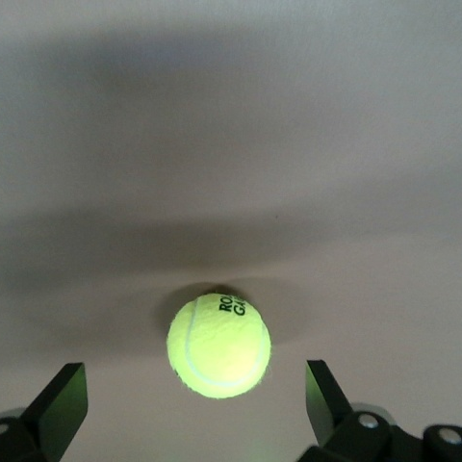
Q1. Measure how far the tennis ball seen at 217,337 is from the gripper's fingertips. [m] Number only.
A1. 0.065

